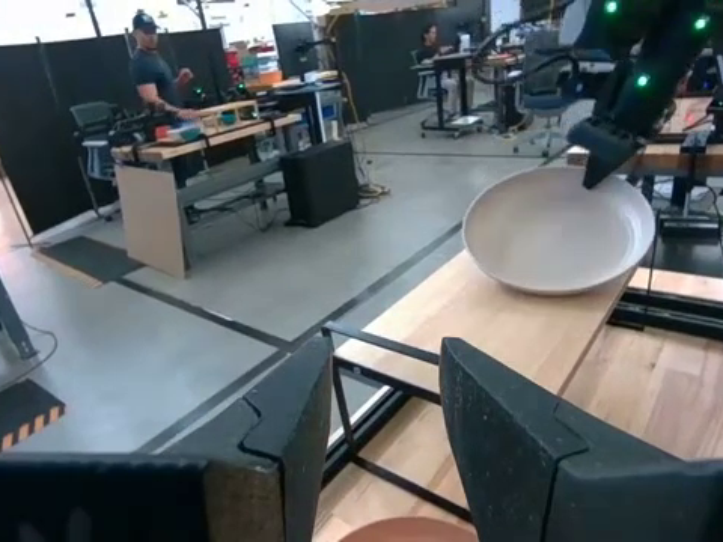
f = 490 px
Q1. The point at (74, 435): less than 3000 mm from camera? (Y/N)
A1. Y

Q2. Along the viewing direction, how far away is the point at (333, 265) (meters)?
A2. Looks like 3.230 m.

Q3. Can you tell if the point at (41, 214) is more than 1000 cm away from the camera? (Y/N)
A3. N

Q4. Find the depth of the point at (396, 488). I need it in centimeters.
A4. The point at (396, 488) sits about 49.2 cm away.

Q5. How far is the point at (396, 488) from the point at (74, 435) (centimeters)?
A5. About 196.9 cm apart.

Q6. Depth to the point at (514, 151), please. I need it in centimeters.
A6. Approximately 503.3 cm.

